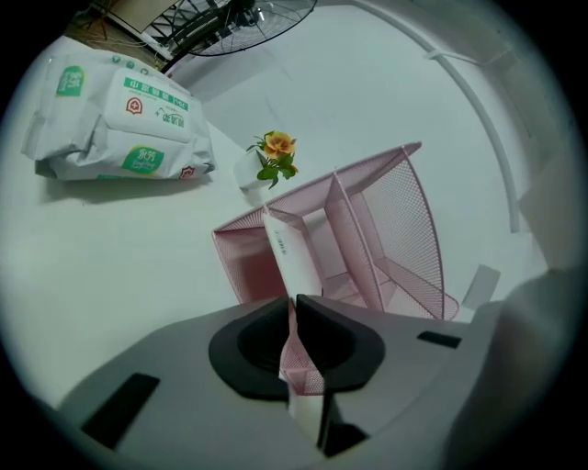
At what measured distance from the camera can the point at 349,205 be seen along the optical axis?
119 mm

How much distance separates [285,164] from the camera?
0.250m

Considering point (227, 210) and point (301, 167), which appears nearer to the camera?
point (227, 210)

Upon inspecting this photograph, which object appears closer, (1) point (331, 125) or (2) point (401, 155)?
(2) point (401, 155)

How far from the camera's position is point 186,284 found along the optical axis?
104mm

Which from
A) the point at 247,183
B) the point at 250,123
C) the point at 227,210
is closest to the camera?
the point at 227,210

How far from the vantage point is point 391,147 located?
399 millimetres

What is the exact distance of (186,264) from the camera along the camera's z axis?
112mm

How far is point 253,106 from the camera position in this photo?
1.533 ft

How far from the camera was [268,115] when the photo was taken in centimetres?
46.2

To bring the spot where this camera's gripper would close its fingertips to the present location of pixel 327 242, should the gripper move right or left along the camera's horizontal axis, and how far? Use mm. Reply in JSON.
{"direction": "right", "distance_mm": 107}

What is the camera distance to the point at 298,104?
0.438m

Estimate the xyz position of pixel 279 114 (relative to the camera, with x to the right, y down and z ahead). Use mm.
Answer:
(-50, -478, 455)

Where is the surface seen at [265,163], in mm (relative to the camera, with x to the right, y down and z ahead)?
(-50, -132, 246)

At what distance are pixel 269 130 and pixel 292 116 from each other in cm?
10.9

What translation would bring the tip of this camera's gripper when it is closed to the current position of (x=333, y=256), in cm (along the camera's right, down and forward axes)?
(13.0, 2.5, 33.4)

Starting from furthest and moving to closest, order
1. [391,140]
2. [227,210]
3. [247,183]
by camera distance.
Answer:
[391,140] → [247,183] → [227,210]

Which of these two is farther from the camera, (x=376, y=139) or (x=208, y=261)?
(x=376, y=139)

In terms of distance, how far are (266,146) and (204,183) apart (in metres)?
0.124

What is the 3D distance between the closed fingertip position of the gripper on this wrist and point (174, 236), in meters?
0.130

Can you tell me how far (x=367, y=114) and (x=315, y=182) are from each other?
1.839 feet

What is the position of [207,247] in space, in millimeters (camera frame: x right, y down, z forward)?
(-98, 17, 145)

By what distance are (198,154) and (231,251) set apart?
5.00 inches

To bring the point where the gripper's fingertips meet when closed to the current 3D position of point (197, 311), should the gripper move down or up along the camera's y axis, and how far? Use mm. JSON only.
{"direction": "down", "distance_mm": 19}

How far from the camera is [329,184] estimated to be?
0.156 m

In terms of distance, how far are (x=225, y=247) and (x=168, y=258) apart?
0.252 ft

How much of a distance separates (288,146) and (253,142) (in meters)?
0.350
